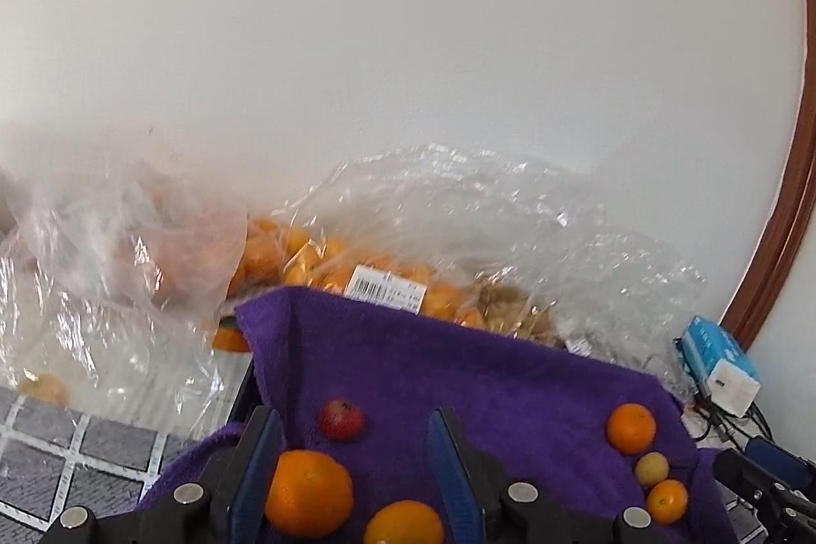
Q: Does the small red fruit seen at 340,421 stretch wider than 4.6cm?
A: No
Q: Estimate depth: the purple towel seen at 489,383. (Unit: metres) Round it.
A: Approximately 0.27m
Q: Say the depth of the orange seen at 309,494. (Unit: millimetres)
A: Approximately 147mm
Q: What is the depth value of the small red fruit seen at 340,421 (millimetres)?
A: Approximately 197mm
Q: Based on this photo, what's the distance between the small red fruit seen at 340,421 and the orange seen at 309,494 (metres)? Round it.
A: Approximately 0.05m
